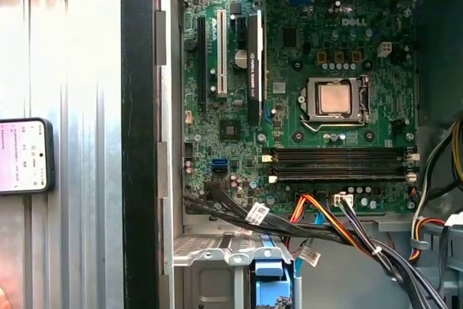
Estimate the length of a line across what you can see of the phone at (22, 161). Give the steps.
Real size ≈ 7.7 cm
Opposite edges: (22, 118), (22, 192)
Size in the image = 192 − 118 = 74 px
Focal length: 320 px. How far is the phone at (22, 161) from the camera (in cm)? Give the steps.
Depth = focal length × real size ÷ size in the image = 320 × 7.7 ÷ 74 = 33.3 cm
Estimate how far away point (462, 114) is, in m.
0.30
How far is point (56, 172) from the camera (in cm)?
34.7
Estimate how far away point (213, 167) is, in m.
0.33
